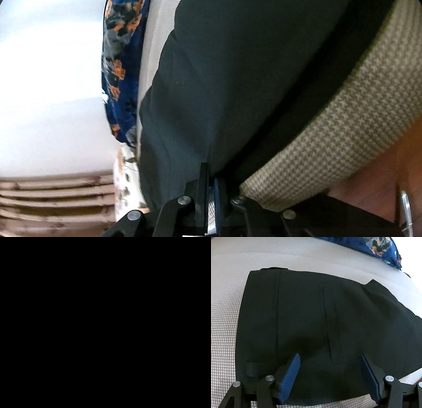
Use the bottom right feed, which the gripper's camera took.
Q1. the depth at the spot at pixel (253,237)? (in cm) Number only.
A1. 25.0

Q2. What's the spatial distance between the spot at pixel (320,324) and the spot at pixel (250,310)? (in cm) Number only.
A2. 10.0

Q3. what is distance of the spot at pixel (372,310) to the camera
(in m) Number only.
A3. 0.212

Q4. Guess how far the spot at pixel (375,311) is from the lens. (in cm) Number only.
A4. 21.4

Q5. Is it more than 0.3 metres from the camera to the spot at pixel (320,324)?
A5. no

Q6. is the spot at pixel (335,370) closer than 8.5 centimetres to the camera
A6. no

